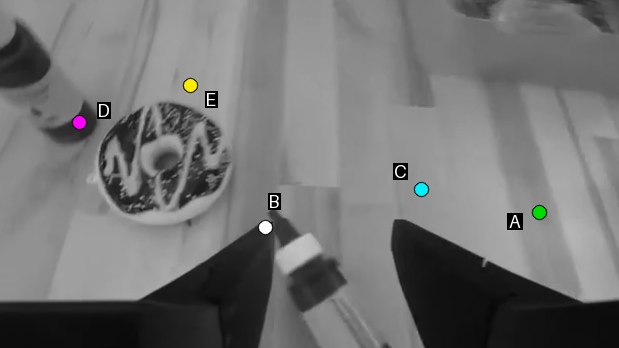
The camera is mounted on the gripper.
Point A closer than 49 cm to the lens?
yes
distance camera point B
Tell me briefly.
Estimated at 10 cm.
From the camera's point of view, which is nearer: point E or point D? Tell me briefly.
Going with point D.
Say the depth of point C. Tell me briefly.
I'd say 25 cm.
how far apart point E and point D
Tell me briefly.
Close to 8 cm.
